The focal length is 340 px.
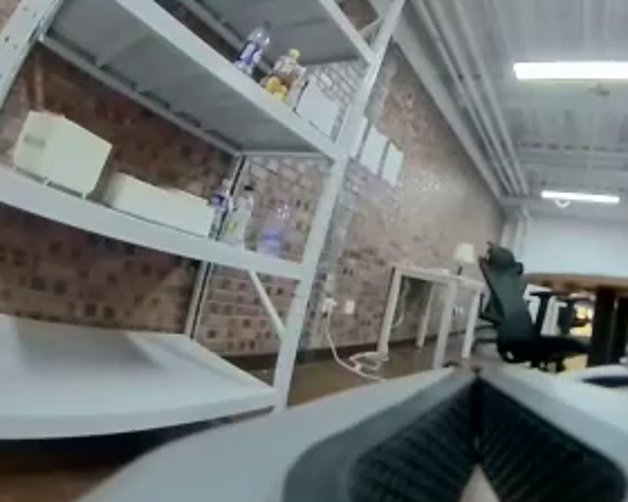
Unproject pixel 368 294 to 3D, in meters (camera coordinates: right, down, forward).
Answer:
(0.399, 0.334, 2.569)

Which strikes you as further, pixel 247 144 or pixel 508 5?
pixel 508 5

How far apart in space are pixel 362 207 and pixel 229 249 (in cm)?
155.7

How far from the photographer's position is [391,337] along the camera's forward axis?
290.9 centimetres

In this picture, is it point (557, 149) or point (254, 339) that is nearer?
point (254, 339)

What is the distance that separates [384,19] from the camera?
48.25 inches

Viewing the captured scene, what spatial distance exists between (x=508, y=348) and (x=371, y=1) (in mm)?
2436

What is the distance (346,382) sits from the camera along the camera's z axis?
1.918 metres

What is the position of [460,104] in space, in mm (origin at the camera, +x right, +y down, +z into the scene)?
(1524, -1629, 3241)

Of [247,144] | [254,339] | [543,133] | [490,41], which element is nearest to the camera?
[247,144]

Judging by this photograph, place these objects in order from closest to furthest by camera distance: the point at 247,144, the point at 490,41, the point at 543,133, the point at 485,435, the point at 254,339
1. the point at 485,435
2. the point at 247,144
3. the point at 254,339
4. the point at 490,41
5. the point at 543,133

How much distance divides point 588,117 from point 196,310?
13.137 ft

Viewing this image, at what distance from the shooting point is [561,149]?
3.504 m

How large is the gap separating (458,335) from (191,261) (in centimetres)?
298.1

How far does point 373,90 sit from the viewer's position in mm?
2222

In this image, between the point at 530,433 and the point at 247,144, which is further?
the point at 247,144

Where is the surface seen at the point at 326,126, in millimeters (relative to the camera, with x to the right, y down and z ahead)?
(44, -723, 1952)

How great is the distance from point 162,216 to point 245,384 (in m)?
0.584

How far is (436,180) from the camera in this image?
3130 millimetres

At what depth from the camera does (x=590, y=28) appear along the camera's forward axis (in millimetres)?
1732

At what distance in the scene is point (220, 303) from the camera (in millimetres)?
1648

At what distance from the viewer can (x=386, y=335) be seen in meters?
2.709

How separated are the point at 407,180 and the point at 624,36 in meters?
2.313
